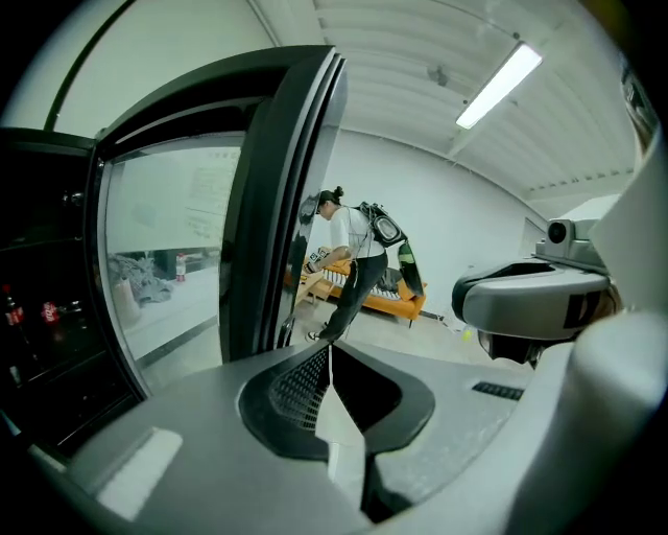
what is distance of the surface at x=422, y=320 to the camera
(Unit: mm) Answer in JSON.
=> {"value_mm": 2309}
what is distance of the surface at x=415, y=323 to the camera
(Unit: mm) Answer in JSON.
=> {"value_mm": 2178}
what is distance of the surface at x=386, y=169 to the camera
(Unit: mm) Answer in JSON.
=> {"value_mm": 2286}
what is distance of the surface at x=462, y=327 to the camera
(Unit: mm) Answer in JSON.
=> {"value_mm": 2114}
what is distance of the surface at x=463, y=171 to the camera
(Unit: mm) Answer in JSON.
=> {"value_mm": 2077}
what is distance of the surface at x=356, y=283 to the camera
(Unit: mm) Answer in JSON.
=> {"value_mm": 1212}
